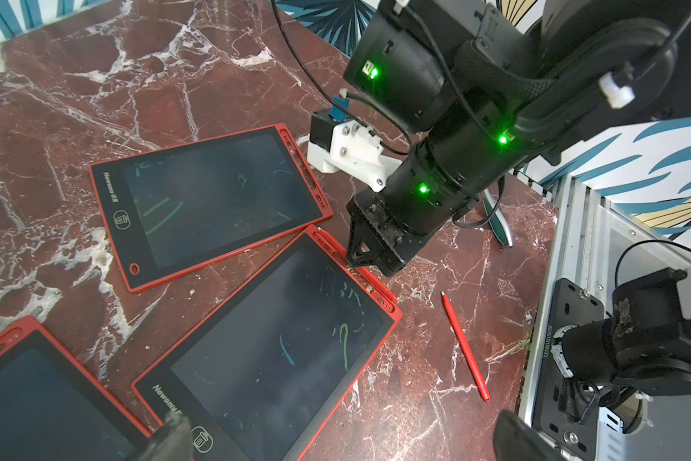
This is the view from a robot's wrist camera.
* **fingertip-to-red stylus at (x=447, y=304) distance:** 29.8 cm
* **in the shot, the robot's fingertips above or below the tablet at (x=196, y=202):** below
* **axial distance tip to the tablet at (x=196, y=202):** 25.9 cm
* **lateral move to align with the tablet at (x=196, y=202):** left: 16.0 cm
